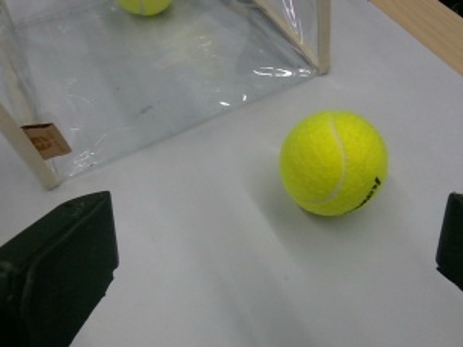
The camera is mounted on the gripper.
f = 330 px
What's the minimum gripper opening that fits around the yellow tennis ball at (333, 150) (millimeters)?
Answer: 62 mm.
